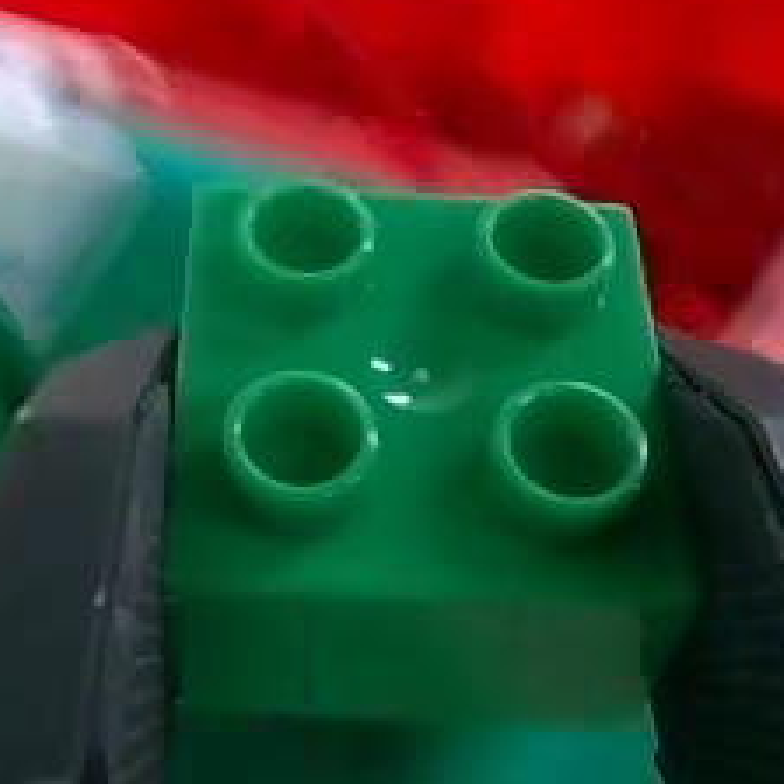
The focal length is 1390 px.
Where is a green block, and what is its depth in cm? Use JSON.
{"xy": [425, 495], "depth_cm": 8.5}
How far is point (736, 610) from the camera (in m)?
0.073
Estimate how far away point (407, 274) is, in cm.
9.8
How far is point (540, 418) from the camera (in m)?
0.084
